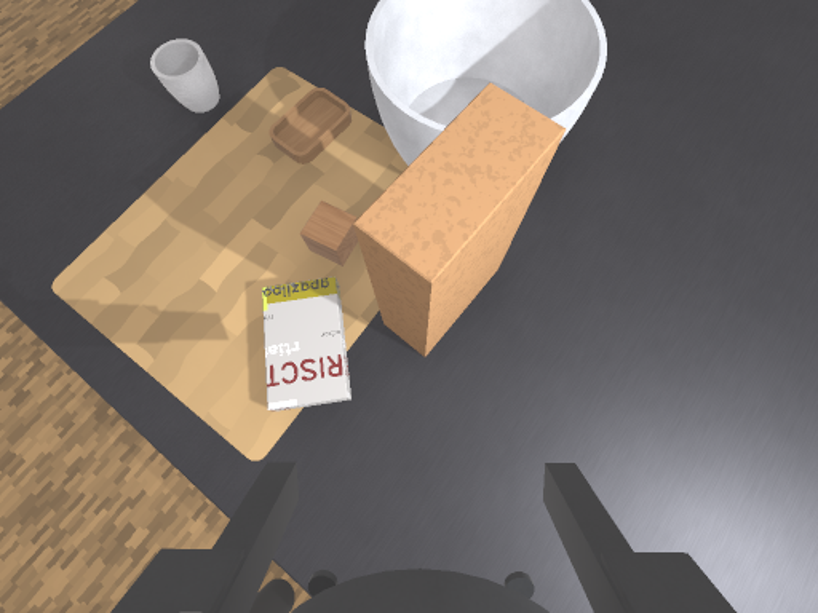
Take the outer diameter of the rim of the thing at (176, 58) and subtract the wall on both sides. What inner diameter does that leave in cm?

Roughly 3.8 cm

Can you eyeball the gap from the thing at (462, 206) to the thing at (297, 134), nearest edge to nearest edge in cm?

Roughly 15.1 cm

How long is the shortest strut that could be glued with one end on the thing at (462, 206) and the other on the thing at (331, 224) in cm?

Roughly 5.8 cm

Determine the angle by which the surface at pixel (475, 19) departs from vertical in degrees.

Roughly 10°

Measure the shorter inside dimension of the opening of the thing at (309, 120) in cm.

Roughly 3.9 cm

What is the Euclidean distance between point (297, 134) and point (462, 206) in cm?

Roughly 26.7 cm

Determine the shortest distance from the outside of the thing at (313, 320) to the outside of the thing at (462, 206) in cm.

Roughly 3.2 cm

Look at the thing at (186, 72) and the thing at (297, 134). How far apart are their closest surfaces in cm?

Roughly 6.7 cm

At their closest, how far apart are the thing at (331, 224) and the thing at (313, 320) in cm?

Roughly 1.6 cm

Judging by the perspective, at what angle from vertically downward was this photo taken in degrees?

Roughly 17°

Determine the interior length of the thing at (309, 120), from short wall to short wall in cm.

Roughly 6.3 cm

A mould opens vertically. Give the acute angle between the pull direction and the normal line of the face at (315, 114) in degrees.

Roughly 1°

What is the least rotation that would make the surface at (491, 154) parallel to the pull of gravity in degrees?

Roughly 90°

